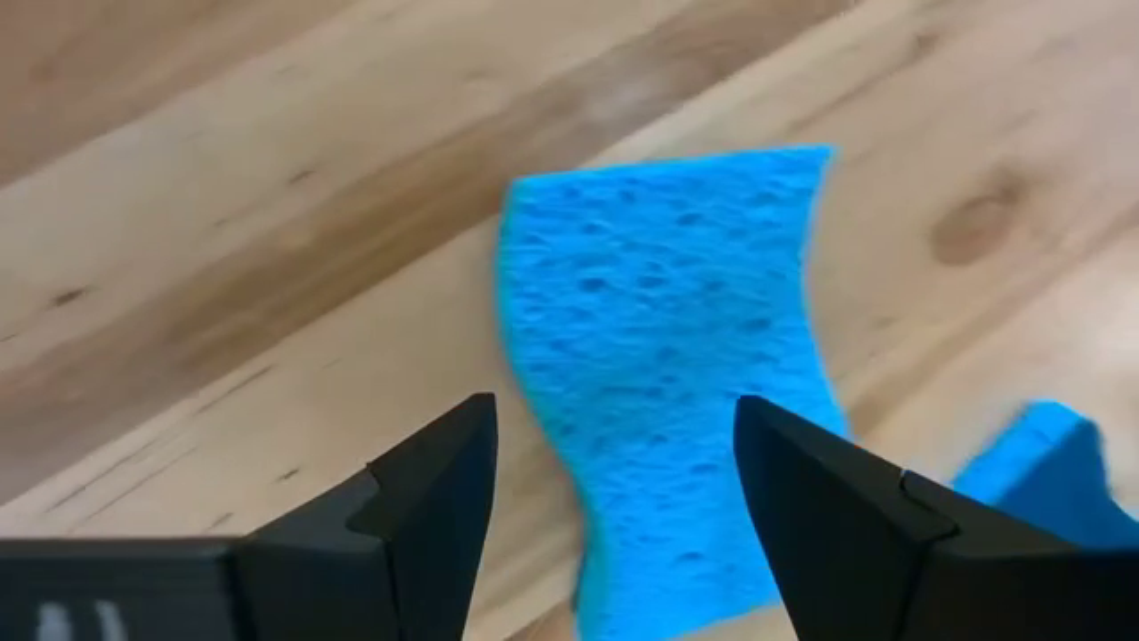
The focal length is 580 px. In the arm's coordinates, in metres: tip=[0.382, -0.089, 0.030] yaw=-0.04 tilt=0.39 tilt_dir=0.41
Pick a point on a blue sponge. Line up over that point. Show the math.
Blue sponge: at (654, 310)
Where the gripper would land: (603, 407)
Error right in the image ≈ 0.010 m
Error up in the image ≈ 0.020 m
Image right, in the arm's axes = (cos(yaw), sin(yaw)) = (cos(-0.04), sin(-0.04)) = (0.999, -0.040)
Image up, in the arm's axes = (-sin(yaw), cos(yaw)) = (0.040, 0.999)
Move = error right × image right + error up × image up = 0.010 × (0.999, -0.040) + 0.020 × (0.040, 0.999) = (0.011, 0.020) m
Target = tip + move = (0.382, -0.089) + (0.011, 0.020) = (0.393, -0.069) m
Length of the move = √(0.011² + 0.020²) = 0.023 m
Already lined up (within 0.02 m)? 0.023 ≥ 0.02, so no
